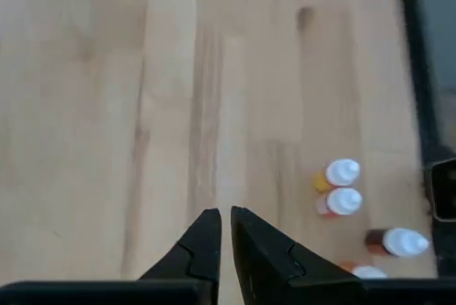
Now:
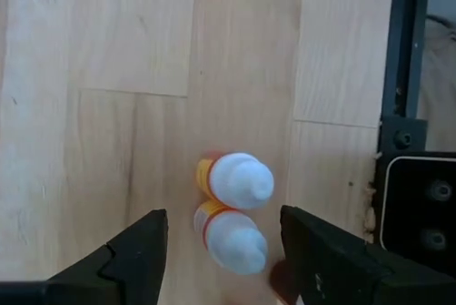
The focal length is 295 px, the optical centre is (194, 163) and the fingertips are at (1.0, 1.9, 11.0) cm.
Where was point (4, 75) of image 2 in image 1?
[218, 136]
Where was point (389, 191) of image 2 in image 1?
[432, 184]
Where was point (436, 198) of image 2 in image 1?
out of view
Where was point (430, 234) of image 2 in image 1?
out of view
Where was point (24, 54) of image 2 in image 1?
[226, 125]
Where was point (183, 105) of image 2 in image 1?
[302, 145]
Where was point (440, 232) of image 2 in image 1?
out of view
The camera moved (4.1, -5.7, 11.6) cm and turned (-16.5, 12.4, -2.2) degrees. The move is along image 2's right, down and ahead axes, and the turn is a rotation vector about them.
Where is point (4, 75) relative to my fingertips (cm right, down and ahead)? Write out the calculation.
Same point in image 1: (218, 136)
Lens distortion: small
Without the rotation = (218, 136) rotated by (16.5, -12.4, 2.2) degrees = (156, 44)
Disparity in x = 156 − 4 = 152 px
Pixels from centre = 156 − 194 = -38 px
Depth = (focal length × move right − pixels from centre × move ahead) / disparity = (295 × 4.1 − (-38) × 11.6) / 152 = (1209.5 − (-440.8)) / 152 = 1650.3 / 152 = 10.9 cm
Right of the camera = (x − centre x) × depth / focal length = (4 − 194) × 10.9 / 295 = -7.0 cm
Down from the camera = (y − centre y) × depth / focal length = (75 − 163) × 10.9 / 295 = -3.3 cm
From the fingertips = (right, down, depth) − fingertips = (-7.0, -3.3, 10.9) − (1.0, 1.9, 11.0) = (-8.0, -5.2, -0.1) cm
Is that point where the fingertips would close? no
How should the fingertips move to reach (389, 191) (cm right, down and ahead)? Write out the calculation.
Same point in image 1: (432, 184)
Lens distortion: small
Without the rotation = (432, 184) rotated by (16.5, -12.4, 2.2) degrees = (344, 108)
Disparity in y = 108 − 191 = -83 px
Pixels from centre = 108 − 163 = -55 px
Depth = (focal length × move down − pixels from centre × move ahead) / disparity = (295 × (-5.7) − (-55) × 11.6) / (-83) = (-1681.5 − (-638)) / (-83) = -1043.5 / (-83) = 12.6 cm
Right of the camera = (x − centre x) × depth / focal length = (389 − 194) × 12.6 / 295 = 8.3 cm
Down from the camera = (y − centre y) × depth / focal length = (191 − 163) × 12.6 / 295 = 1.2 cm
From the fingertips = (right, down, depth) − fingertips = (8.3, 1.2, 12.6) − (1.0, 1.9, 11.0) = (7.3, -0.7, 1.6) cm
Is that point where the fingertips would close? no
